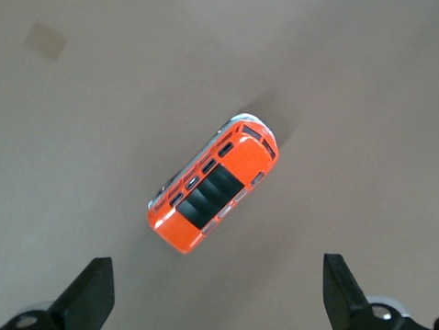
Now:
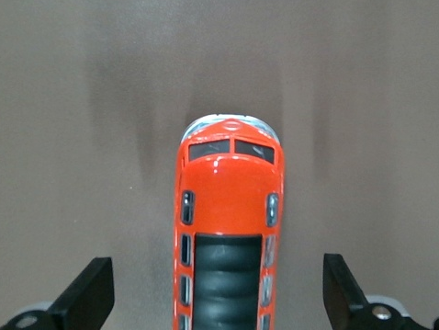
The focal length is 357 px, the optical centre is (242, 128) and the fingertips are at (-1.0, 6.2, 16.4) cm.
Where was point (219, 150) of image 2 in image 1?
[255, 137]
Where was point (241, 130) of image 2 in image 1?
[267, 135]
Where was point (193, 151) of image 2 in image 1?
[244, 128]
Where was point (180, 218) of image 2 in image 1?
[218, 151]
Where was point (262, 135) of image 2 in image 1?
[273, 145]
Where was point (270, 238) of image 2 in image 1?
[246, 189]
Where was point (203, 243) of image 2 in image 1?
[219, 169]
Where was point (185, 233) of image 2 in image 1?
[214, 159]
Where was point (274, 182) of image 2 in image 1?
[266, 168]
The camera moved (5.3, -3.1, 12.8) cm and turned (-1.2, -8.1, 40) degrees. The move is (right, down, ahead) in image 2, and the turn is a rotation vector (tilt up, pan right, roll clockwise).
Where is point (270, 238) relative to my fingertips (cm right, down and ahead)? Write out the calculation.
In image 1: (246, 189)
Lens distortion: small
With the camera's turn undone = (246, 189) rotated by (1.2, 8.1, -40) degrees = (329, 149)
Disparity in y = 149 - 238 = -89 px
Pixels from centre = 149 - 128 = 21 px
Depth = (focal length * move down - pixels from centre * move ahead) / disparity = (357 * (-3.1) - 21 * 12.8) / (-89) = (-1106.7 - 268.8) / (-89) = -1375.5 / (-89) = 15.5 cm
Right of the camera = (x - centre x) * depth / focal length = (270 - 242) * 15.5 / 357 = 1.2 cm
Down from the camera = (y - centre y) * depth / focal length = (238 - 128) * 15.5 / 357 = 4.8 cm
From the fingertips = (right, down, depth) - fingertips = (1.2, 4.8, 15.5) - (-1.0, 6.2, 16.4) = (2.2, -1.4, -0.9) cm
Between the fingers? maybe
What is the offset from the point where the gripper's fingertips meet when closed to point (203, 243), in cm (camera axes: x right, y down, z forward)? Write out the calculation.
In image 1: (219, 169)
Lens distortion: small
With the camera's turn undone = (219, 169) rotated by (1.2, 8.1, -40) degrees = (295, 150)
Disparity in y = 150 - 243 = -93 px
Pixels from centre = 150 - 128 = 22 px
Depth = (focal length * move down - pixels from centre * move ahead) / disparity = (357 * (-3.1) - 22 * 12.8) / (-93) = (-1106.7 - 281.6) / (-93) = -1388.3 / (-93) = 14.9 cm
Right of the camera = (x - centre x) * depth / focal length = (203 - 242) * 14.9 / 357 = -1.6 cm
Down from the camera = (y - centre y) * depth / focal length = (243 - 128) * 14.9 / 357 = 4.8 cm
From the fingertips = (right, down, depth) - fingertips = (-1.6, 4.8, 14.9) - (-1.0, 6.2, 16.4) = (-0.6, -1.4, -1.5) cm
Between the fingers? maybe
